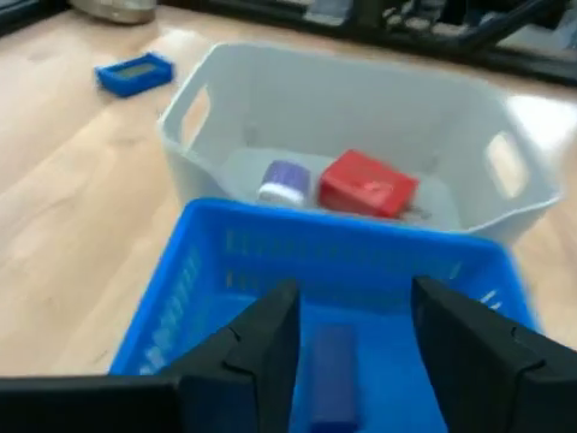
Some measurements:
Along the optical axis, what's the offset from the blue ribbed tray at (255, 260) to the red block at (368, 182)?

about 57 millimeters

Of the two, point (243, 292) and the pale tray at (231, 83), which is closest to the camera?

point (243, 292)

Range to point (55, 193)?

about 261 millimeters

